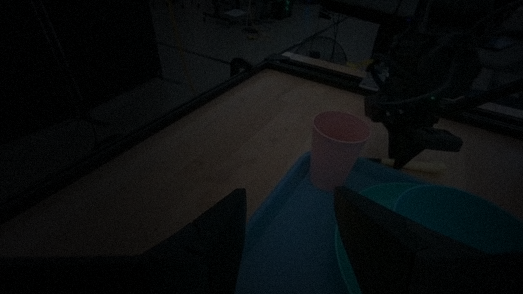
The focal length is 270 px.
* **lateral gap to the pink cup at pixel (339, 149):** right: 3.7 inches
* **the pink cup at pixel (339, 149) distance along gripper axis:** 9.7 inches
